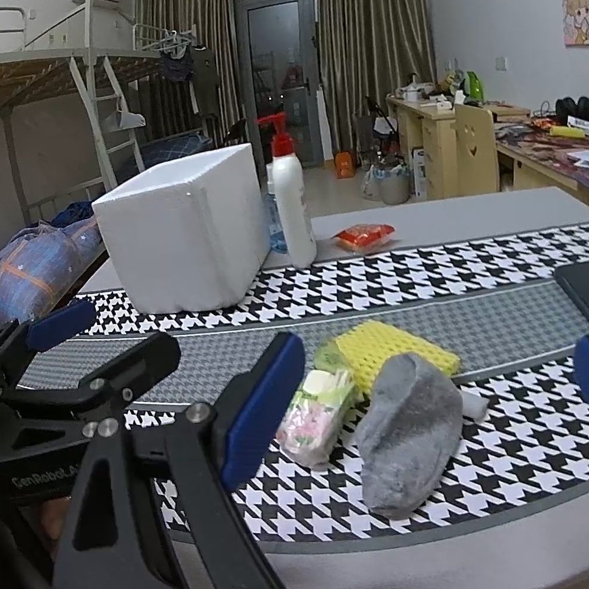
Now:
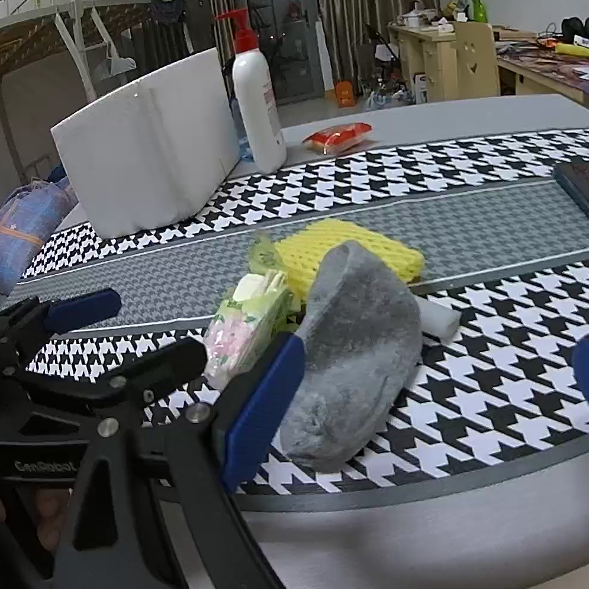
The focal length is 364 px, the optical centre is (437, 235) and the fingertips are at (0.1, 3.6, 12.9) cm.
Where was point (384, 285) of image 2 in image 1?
[440, 386]
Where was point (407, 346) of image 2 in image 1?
[453, 426]
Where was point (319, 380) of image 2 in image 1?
[393, 454]
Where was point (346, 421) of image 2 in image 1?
[416, 481]
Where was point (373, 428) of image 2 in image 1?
[432, 485]
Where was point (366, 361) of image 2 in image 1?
[426, 439]
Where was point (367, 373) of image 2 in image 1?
[428, 447]
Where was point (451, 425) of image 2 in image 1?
[487, 480]
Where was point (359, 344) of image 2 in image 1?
[421, 427]
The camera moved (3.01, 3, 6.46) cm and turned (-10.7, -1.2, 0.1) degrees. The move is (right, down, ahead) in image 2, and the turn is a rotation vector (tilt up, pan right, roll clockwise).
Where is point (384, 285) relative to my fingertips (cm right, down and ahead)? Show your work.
Same point in image 1: (440, 386)
Lens distortion: small
Corrected for the turn = (440, 386) rotated by (10.7, 1.2, -0.1) degrees = (447, 311)
Disparity in x = 447 - 384 = 63 px
Pixels from centre = 447 - 437 = 10 px
Depth = (focal length * move right - pixels from centre * move ahead) / disparity = (364 * 3.01 - 10 * 6.46) / 63 = (1095.64 - 64.6) / 63 = 1031.04 / 63 = 16.4 cm
Right of the camera = (x - centre x) * depth / focal length = (384 - 437) * 16.4 / 364 = -2.4 cm
Down from the camera = (y - centre y) * depth / focal length = (285 - 235) * 16.4 / 364 = 2.3 cm
Offset = (right, down, depth) - fingertips = (-2.4, 2.3, 16.4) - (0.1, 3.6, 12.9) = (-2.5, -1.3, 3.5) cm
Between the fingers? no
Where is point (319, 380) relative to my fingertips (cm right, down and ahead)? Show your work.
Same point in image 1: (393, 454)
Lens distortion: large, but it has little effect on this depth
Corrected for the turn = (393, 454) rotated by (10.7, 1.2, -0.1) degrees = (404, 370)
Disparity in x = 404 - 319 = 85 px
Pixels from centre = 404 - 437 = -33 px
Depth = (focal length * move right - pixels from centre * move ahead) / disparity = (364 * 3.01 - (-33) * 6.46) / 85 = (1095.64 - (-213.18)) / 85 = 1308.82 / 85 = 15.4 cm
Right of the camera: about -5.5 cm
Down from the camera: about 6.7 cm
Offset = (right, down, depth) - fingertips = (-5.5, 6.7, 15.4) - (0.1, 3.6, 12.9) = (-5.6, 3.1, 2.5) cm
Between the fingers? no
